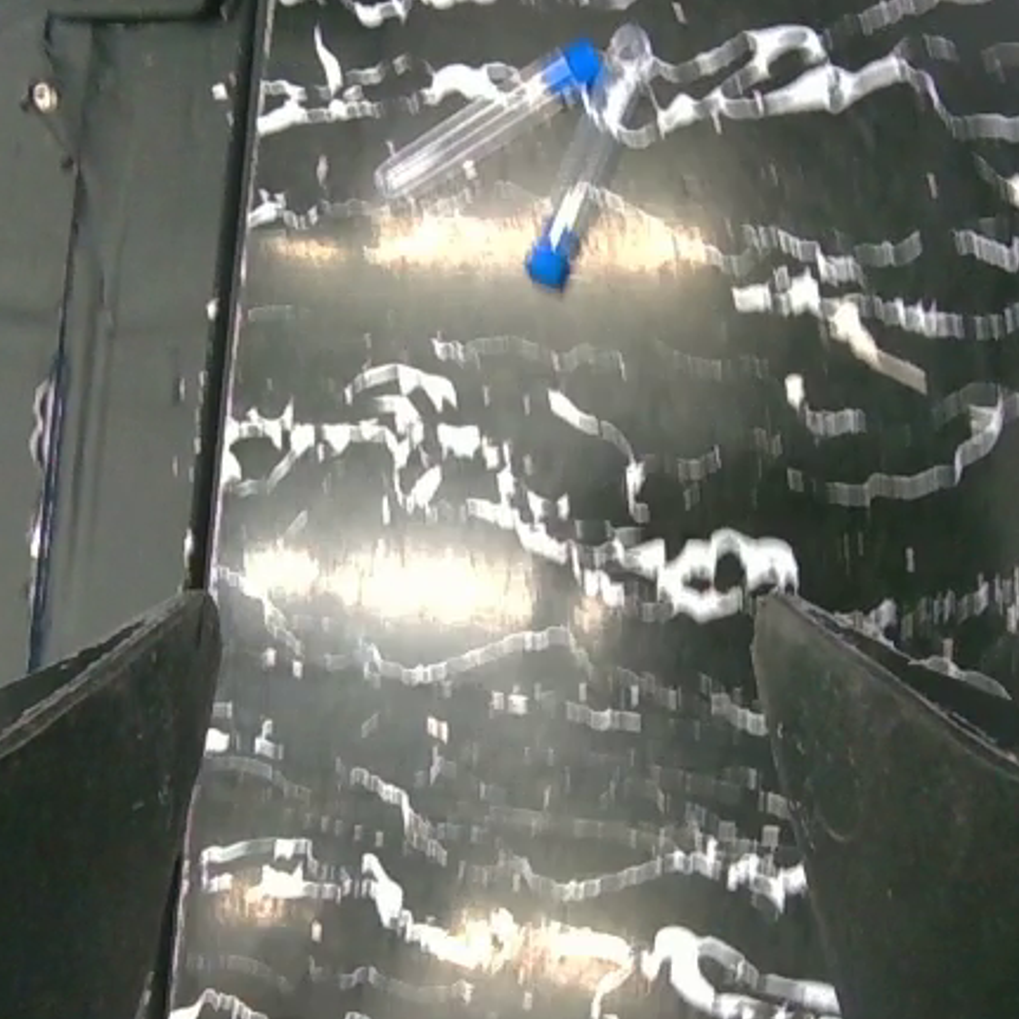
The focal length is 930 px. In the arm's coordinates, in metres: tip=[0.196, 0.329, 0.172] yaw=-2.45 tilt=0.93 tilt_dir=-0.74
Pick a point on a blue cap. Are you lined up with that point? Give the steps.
Blue cap: pixel (575, 67)
Spot straight below the gripper: (581, 573)
Error right in the picture ≈ 0.002 m
Error up in the picture ≈ 0.169 m
Picture right, in the arm's axes = (cos(yaw), sin(yaw)) = (cos(-2.45), sin(-2.45)) = (-0.770, -0.638)
Picture up, in the arm's axes = (-sin(yaw), cos(yaw)) = (0.638, -0.770)
Move = error right · picture right + error up · picture up = 0.002 · (-0.770, -0.638) + 0.169 · (0.638, -0.770) = (0.106, -0.131) m
New position = tip + move = (0.196, 0.329) + (0.106, -0.131) = (0.302, 0.198) m
Distance to move = √(0.106² + (-0.131)²) = 0.169 m
Lined up (within 0.02 m)? 0.169 ≥ 0.02, so no
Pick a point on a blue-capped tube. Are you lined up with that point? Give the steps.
Blue-capped tube: pixel (492, 121)
Spot straight below the gripper: (581, 573)
Error right in the picture ≈ -0.027 m
Error up in the picture ≈ 0.155 m
Picture right, in the arm's axes = (cos(yaw), sin(yaw)) = (cos(-2.45), sin(-2.45)) = (-0.770, -0.638)
Picture up, in the arm's axes = (-sin(yaw), cos(yaw)) = (0.638, -0.770)
Move = error right · picture right + error up · picture up = -0.027 · (-0.770, -0.638) + 0.155 · (0.638, -0.770) = (0.120, -0.102) m
New position = tip + move = (0.196, 0.329) + (0.120, -0.102) = (0.316, 0.227) m
Distance to move = √(0.120² + (-0.102)²) = 0.157 m
Lined up (within 0.02 m)? 0.157 ≥ 0.02, so no
